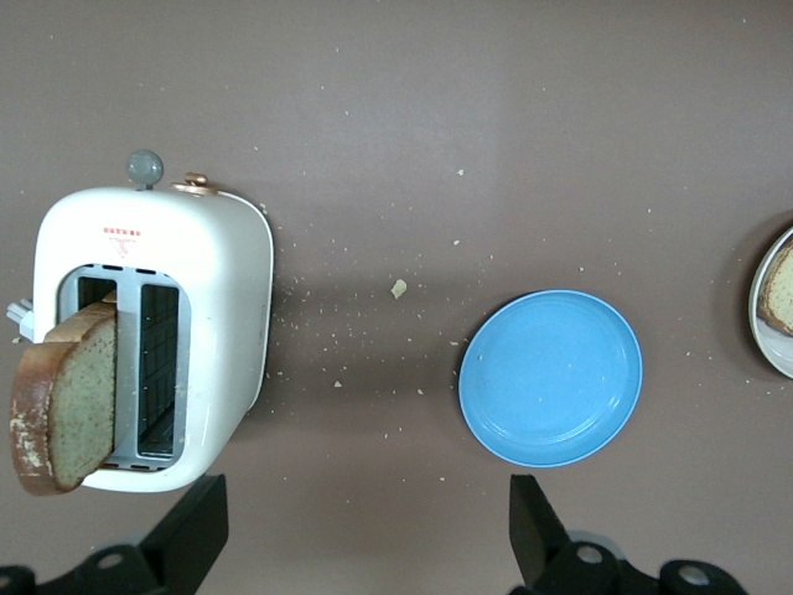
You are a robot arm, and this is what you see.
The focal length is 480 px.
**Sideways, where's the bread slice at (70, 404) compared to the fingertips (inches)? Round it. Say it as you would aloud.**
left by seven inches

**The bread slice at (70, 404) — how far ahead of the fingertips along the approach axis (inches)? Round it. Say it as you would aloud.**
five inches

